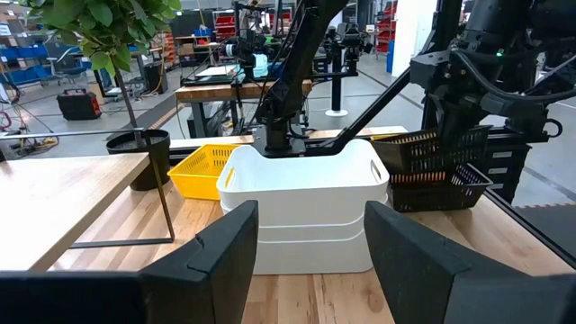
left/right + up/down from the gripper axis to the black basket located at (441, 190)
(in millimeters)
Go 223 millimeters right and 135 millimeters down.
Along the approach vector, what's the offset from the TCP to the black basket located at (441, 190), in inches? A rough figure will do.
Approximately 12 inches.
